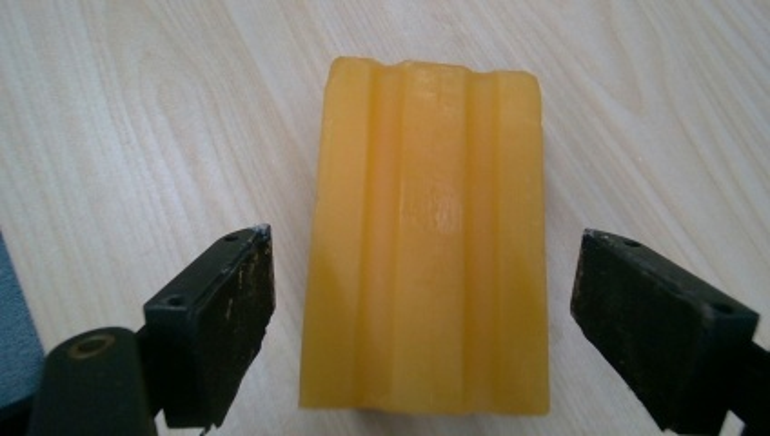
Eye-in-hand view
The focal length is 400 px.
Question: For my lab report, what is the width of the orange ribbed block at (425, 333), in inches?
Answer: Around 2.8 in across.

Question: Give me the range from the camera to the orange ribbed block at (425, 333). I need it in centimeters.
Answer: The camera is 11.4 cm from the orange ribbed block at (425, 333).

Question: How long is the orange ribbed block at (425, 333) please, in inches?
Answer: Estimated 4.2 in.

